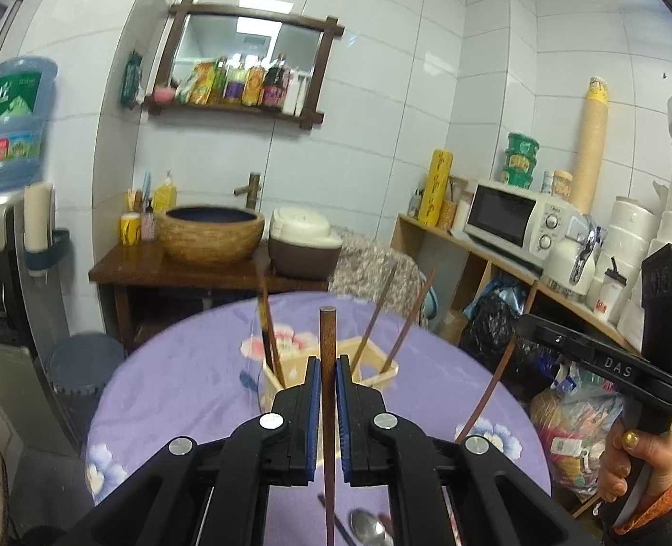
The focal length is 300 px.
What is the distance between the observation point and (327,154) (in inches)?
49.23

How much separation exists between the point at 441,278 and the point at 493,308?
22.22 inches

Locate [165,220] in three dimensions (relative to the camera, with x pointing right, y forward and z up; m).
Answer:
(-0.522, 0.789, 0.170)

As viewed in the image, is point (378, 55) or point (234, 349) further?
point (378, 55)

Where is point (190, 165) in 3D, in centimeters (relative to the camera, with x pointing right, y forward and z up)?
(-60.1, 106.6, 45.6)

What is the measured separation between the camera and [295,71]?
3.337 feet

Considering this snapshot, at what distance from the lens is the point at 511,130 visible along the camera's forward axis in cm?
107.2

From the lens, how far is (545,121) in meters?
1.027

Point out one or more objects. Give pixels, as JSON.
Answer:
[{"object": "cream utensil caddy", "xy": [375, 373]}]

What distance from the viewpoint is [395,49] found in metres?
1.125

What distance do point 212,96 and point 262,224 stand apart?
58.4 cm

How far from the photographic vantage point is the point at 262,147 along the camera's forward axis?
1145mm

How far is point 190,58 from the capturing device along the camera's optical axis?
0.881 m

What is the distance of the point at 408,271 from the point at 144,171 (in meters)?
1.153

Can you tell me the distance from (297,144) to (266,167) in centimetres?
16.9

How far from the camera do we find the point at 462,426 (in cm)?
42.9

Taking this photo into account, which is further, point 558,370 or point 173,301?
point 173,301

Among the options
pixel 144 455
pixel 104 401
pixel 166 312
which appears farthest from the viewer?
pixel 166 312
